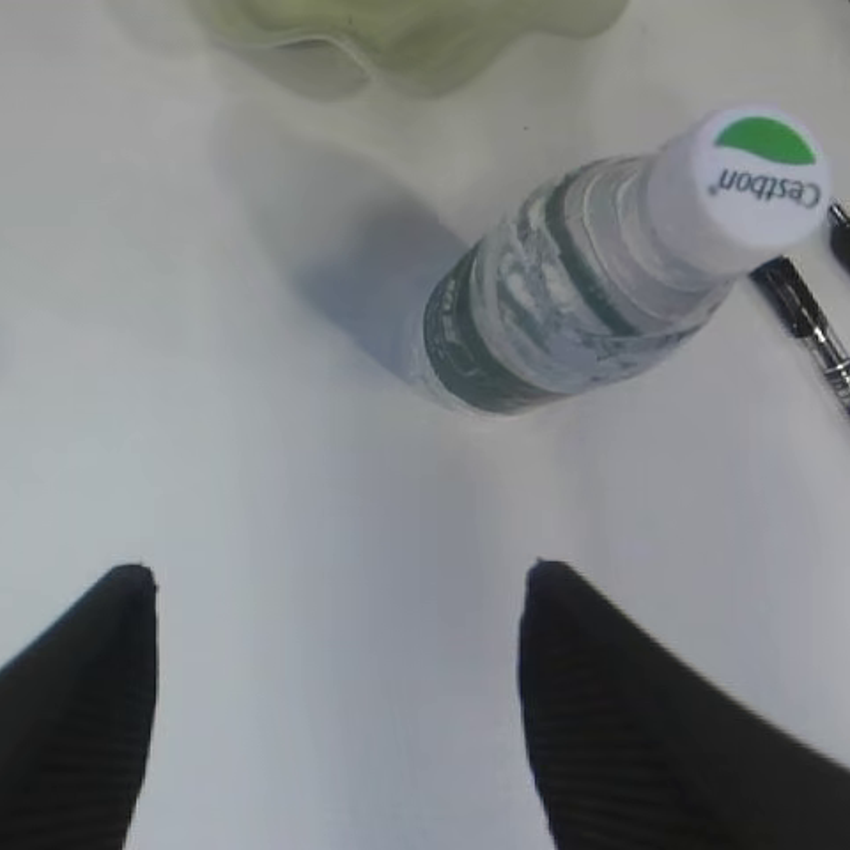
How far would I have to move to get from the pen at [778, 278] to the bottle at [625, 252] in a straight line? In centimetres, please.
20.2 centimetres.
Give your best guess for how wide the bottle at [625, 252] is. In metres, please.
0.051 metres.
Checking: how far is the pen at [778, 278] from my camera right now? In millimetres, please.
358 millimetres.
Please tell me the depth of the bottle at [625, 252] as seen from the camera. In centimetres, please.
19.4 centimetres.
